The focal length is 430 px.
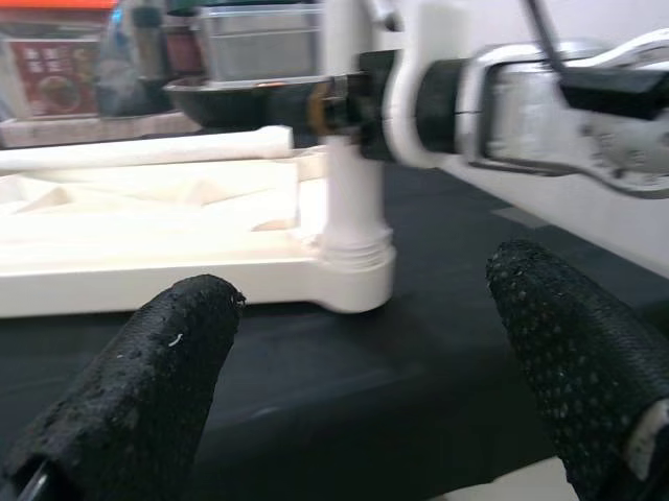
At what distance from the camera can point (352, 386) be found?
0.787 feet

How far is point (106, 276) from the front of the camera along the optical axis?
0.30 metres

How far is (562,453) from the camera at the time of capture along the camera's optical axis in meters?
0.07

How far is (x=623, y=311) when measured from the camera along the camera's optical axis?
6.8 centimetres

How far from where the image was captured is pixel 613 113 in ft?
0.50

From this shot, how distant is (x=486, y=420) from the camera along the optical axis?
0.27 meters

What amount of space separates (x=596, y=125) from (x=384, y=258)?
15.2 centimetres

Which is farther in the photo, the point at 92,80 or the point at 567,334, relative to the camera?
the point at 92,80

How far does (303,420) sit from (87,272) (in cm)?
19.1

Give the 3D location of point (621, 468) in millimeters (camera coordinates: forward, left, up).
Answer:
(60, -40, -32)

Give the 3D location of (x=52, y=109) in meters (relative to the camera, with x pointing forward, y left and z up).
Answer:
(1.068, 0.730, 0.354)

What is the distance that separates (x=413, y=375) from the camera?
0.813ft

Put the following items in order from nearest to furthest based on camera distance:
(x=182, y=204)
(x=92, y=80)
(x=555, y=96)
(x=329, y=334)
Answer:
(x=555, y=96) → (x=329, y=334) → (x=182, y=204) → (x=92, y=80)

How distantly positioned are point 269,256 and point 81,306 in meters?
0.14

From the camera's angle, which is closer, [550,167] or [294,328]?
[550,167]

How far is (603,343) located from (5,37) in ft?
4.34

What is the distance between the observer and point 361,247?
275mm

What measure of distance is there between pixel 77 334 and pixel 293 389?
16.0cm

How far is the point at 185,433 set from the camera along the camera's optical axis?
0.234ft

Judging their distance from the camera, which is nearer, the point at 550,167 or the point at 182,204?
the point at 550,167

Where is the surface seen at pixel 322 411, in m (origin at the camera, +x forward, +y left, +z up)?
(0.232, 0.009, -0.090)

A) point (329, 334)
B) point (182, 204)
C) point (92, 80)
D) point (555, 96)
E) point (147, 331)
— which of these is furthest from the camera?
point (92, 80)

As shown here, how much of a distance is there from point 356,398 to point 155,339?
0.619 ft
